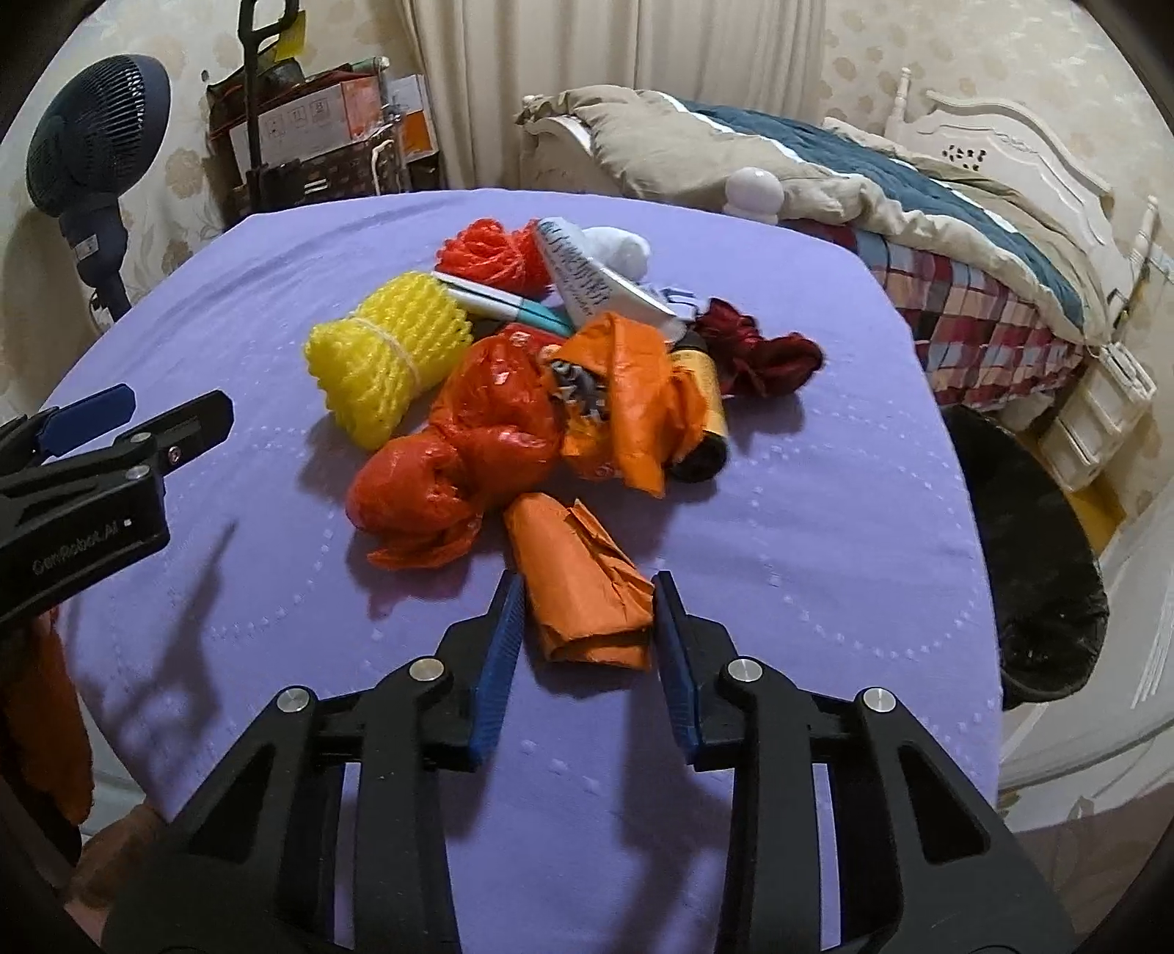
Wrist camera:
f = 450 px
the orange wrapper measured width: 2.9 centimeters
